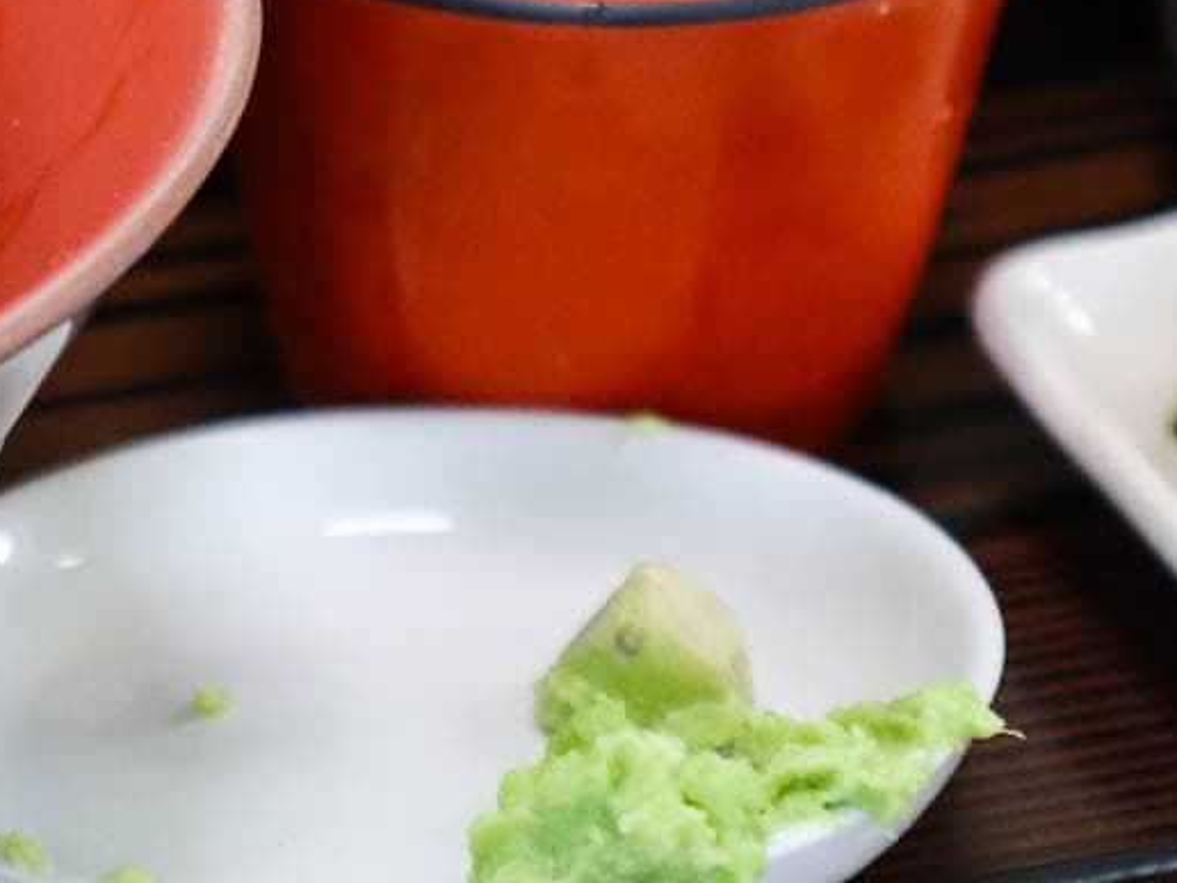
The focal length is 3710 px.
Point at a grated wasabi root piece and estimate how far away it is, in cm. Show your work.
Location: (658, 646)
Opposite edges: (539, 681), (742, 630)
Size in pixels = √((742 - 539)² + (681 - 630)²) = 209 px
True size ≈ 1.9 cm
Depth = focal length × true size / size in pixels = 3710 × 1.9 / 209 = 33.7 cm
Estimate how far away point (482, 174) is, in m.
0.371
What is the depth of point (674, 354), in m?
0.382
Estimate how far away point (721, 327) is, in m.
0.380
